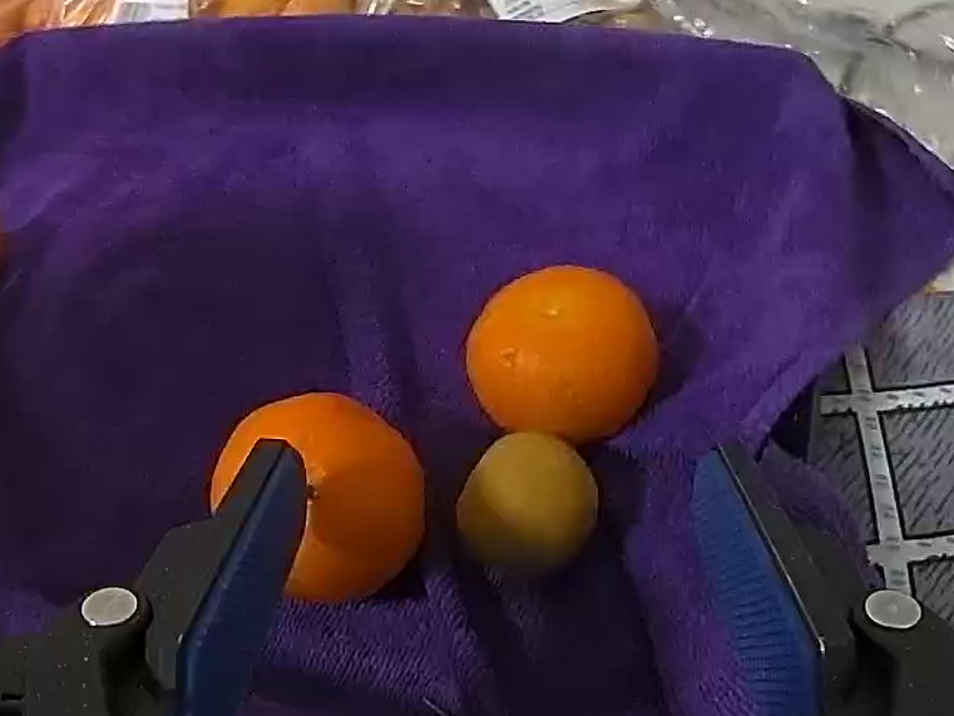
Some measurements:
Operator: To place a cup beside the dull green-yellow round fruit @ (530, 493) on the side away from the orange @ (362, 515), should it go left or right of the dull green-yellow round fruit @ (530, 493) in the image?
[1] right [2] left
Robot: 1
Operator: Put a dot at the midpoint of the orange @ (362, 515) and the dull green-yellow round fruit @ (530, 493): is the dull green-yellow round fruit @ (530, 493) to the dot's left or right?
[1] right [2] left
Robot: 1
